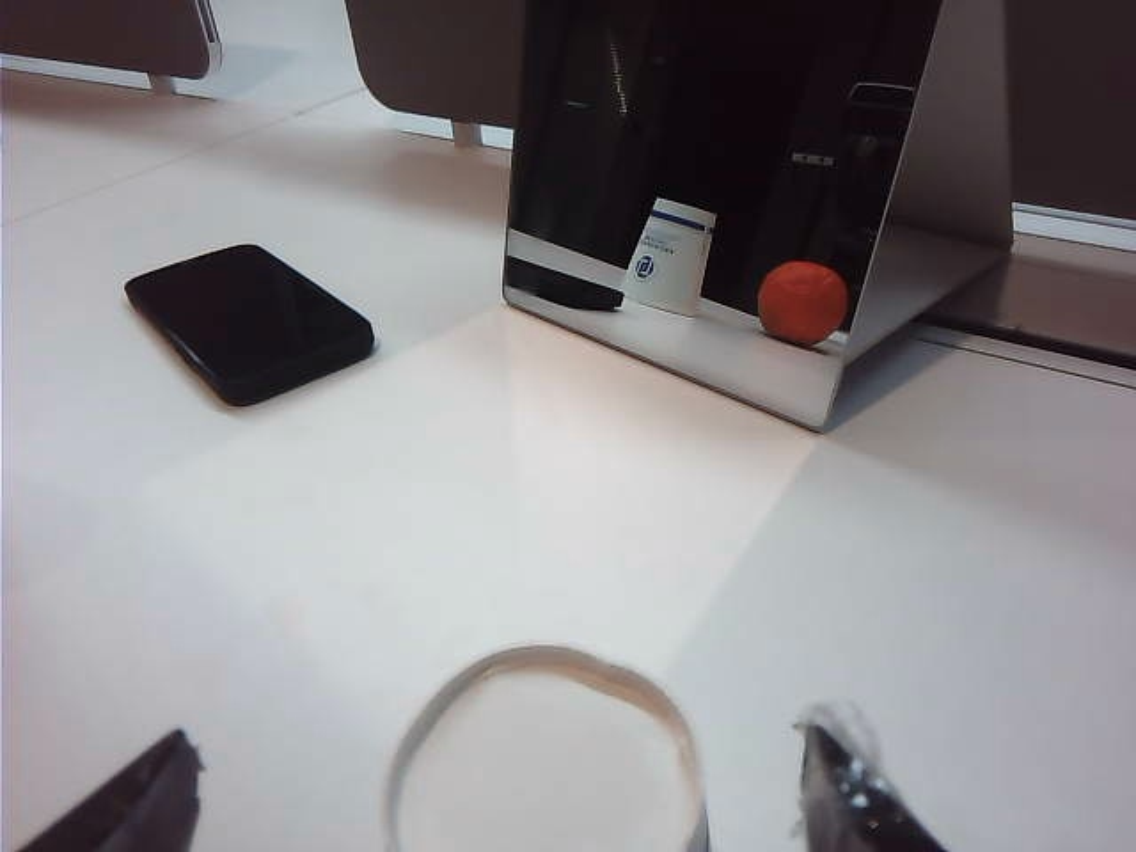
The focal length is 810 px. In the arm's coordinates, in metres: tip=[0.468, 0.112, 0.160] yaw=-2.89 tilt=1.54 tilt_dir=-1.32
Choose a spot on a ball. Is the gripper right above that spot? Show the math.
Ball: pixel (803, 297)
Where the gripper would land: below the image
Offset right in the image ≈ 0.095 m
Offset up in the image ≈ 0.249 m
Image right, in the arm's axes = (cos(yaw), sin(yaw)) = (cos(-2.89), sin(-2.89)) = (-0.969, -0.249)
Image up, in the arm's axes = (-sin(yaw), cos(yaw)) = (0.249, -0.969)
Move = offset right × image right + offset up × image up = 0.095 × (-0.969, -0.249) + 0.249 × (0.249, -0.969) = (-0.030, -0.265) m
New position = tip + move = (0.468, 0.112) + (-0.030, -0.265) = (0.438, -0.153) m
Length of the move = √((-0.030)² + (-0.265)²) = 0.267 m
Lined up (within 0.02 m)? 0.267 ≥ 0.02, so no
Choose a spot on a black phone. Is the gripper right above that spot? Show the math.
Black phone: pixel (258, 329)
Where the gripper would land: below the image
Offset right in the image ≈ -0.163 m
Offset up in the image ≈ 0.308 m
Image right, in the arm's axes = (cos(yaw), sin(yaw)) = (cos(-2.89), sin(-2.89)) = (-0.969, -0.249)
Image up, in the arm's axes = (-sin(yaw), cos(yaw)) = (0.249, -0.969)
Move = offset right × image right + offset up × image up = -0.163 × (-0.969, -0.249) + 0.308 × (0.249, -0.969) = (0.235, -0.258) m
New position = tip + move = (0.468, 0.112) + (0.235, -0.258) = (0.703, -0.146) m
Length of the move = √(0.235² + (-0.258)²) = 0.349 m
Lined up (within 0.02 m)? 0.349 ≥ 0.02, so no
